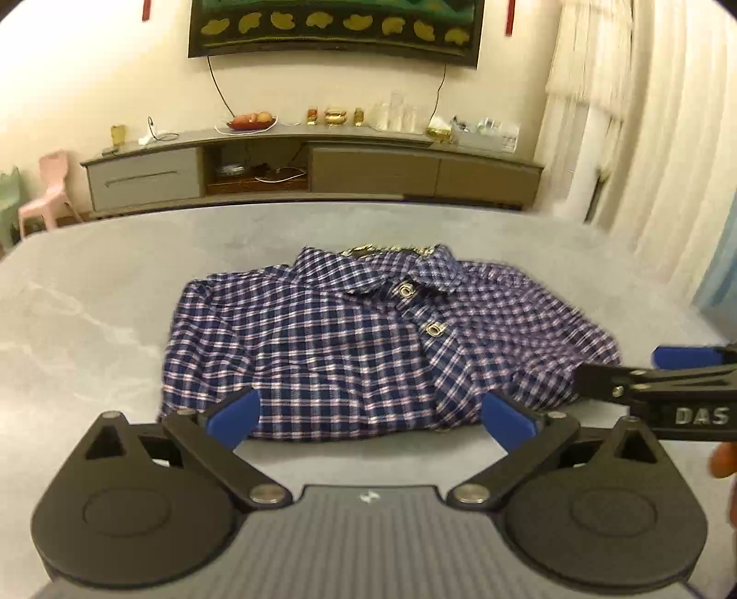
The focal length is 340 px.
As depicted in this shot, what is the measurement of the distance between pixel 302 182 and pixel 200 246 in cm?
110.7

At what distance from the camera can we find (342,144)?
50.75 inches

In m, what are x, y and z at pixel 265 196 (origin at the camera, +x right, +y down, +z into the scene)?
(-0.432, -0.495, 1.328)

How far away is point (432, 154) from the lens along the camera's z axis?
133.5 centimetres

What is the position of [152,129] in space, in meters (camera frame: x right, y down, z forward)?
(-1.058, -0.909, 1.262)

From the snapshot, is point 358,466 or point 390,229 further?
point 390,229

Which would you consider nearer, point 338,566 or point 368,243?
point 338,566

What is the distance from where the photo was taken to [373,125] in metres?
1.453

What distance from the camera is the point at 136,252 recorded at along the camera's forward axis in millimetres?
376

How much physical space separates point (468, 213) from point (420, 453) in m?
0.446

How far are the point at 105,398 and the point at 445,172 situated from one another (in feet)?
4.815

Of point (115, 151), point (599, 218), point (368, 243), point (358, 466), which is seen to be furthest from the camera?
point (599, 218)

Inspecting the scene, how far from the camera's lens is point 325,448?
206 millimetres

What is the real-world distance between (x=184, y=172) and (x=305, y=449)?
139.9 centimetres

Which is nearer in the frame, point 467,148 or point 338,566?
point 338,566

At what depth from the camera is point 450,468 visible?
0.202 meters

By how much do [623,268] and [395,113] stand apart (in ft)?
4.152

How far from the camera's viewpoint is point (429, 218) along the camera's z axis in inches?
20.04

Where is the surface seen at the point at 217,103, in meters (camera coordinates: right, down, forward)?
(-0.715, -0.993, 1.289)

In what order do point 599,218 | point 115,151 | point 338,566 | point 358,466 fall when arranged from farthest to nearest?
point 599,218
point 115,151
point 358,466
point 338,566

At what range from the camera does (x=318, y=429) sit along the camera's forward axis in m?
0.202

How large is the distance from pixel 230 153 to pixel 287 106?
0.348 meters

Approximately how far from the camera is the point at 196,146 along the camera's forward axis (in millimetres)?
1152
